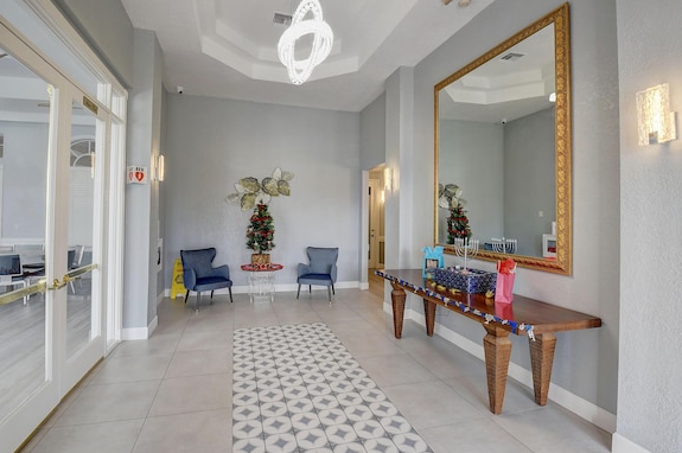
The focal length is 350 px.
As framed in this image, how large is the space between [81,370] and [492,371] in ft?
10.8

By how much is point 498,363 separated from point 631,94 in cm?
189

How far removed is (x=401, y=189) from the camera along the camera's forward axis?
4937 mm

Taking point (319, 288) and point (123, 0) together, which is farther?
point (319, 288)

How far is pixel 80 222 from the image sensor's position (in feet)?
9.62

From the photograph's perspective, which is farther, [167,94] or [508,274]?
[167,94]

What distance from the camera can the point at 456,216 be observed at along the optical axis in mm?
4060

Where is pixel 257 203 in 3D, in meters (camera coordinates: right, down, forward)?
(-1.56, -0.43, 6.52)

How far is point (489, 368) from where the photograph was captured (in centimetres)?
262

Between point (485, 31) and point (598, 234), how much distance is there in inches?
92.3

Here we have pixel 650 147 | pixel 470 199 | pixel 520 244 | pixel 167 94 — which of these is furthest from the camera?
pixel 167 94

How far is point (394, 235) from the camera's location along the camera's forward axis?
5164 mm

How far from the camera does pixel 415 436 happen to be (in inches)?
89.9

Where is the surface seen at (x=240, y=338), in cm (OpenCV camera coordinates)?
(-117, 129, 405)

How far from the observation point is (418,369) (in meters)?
3.32

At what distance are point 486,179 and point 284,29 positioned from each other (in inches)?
133

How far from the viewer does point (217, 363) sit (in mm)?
3366

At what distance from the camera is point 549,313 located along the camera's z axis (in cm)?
257

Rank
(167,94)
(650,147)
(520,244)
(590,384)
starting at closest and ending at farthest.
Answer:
(650,147) → (590,384) → (520,244) → (167,94)

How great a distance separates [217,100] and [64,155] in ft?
13.8

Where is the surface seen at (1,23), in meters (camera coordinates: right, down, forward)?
(-1.85, -1.11, 1.84)

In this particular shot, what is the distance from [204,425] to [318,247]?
4.59 meters

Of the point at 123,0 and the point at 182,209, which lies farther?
the point at 182,209
